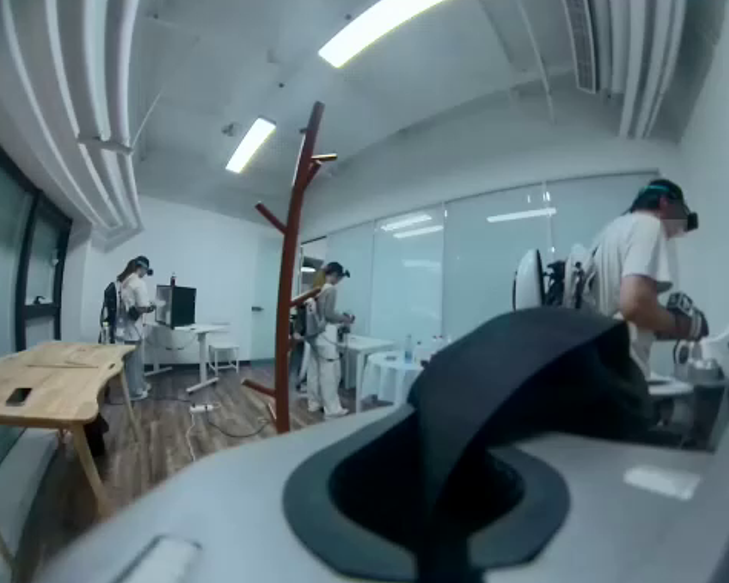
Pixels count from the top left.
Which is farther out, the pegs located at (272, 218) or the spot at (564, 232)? spot at (564, 232)
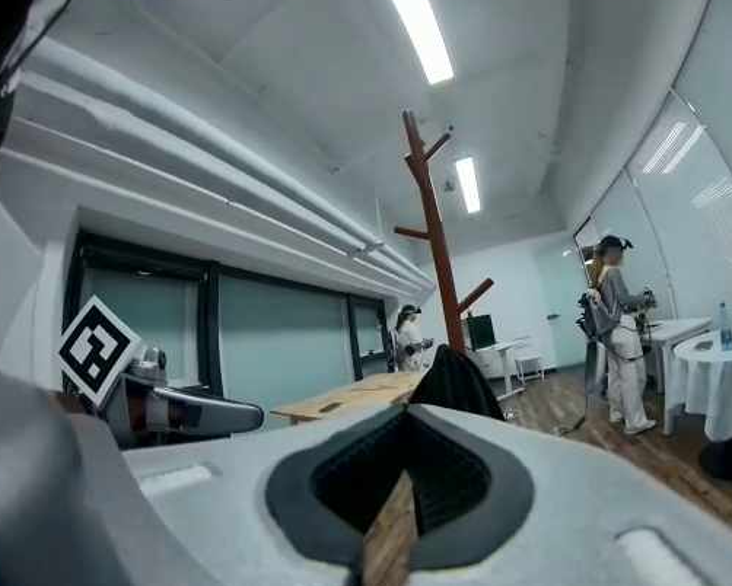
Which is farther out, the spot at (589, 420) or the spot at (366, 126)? spot at (366, 126)
